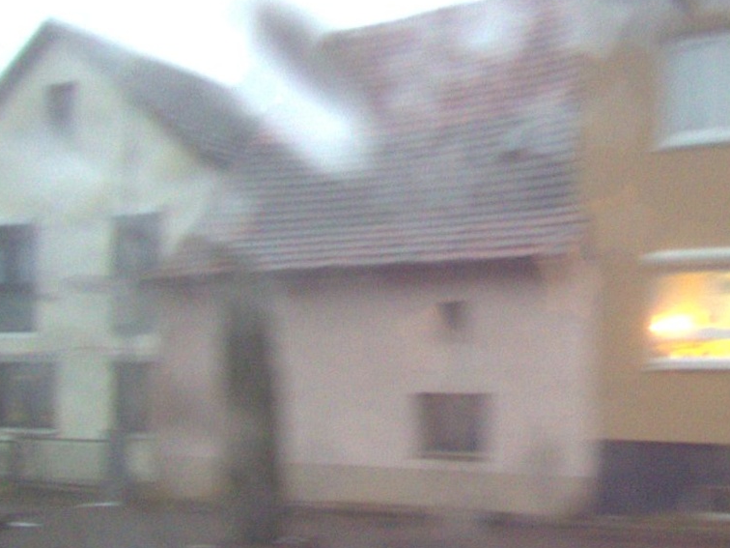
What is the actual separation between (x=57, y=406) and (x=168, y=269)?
34.1ft

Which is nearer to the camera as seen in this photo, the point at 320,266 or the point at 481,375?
the point at 481,375

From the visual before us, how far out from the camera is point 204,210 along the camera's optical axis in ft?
59.5

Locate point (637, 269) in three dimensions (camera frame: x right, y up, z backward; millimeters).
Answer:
(3172, 76, -10968)

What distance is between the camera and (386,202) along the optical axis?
1437cm

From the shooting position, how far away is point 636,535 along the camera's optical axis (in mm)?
9947

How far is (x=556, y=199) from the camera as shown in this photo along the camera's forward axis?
12424mm

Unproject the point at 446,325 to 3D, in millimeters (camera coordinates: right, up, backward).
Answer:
(1085, -651, -12711)

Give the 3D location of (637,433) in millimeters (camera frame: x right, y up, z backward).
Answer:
(3155, -1775, -10732)

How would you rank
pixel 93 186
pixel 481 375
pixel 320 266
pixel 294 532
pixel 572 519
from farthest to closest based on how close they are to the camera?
pixel 93 186, pixel 320 266, pixel 481 375, pixel 572 519, pixel 294 532

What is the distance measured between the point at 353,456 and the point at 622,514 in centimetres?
400

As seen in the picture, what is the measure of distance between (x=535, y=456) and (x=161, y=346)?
897 centimetres

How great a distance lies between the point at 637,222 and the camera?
434 inches

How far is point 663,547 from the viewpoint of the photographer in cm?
887

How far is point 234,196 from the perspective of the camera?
16.7 metres

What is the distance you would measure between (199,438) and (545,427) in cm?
591

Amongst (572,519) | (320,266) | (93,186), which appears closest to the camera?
(572,519)

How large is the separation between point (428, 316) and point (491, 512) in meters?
2.65

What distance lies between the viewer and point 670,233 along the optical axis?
10.8 metres

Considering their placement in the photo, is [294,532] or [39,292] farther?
[39,292]

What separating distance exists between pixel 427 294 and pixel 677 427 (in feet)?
12.4

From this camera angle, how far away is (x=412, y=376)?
12764 millimetres

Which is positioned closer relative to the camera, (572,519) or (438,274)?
(572,519)
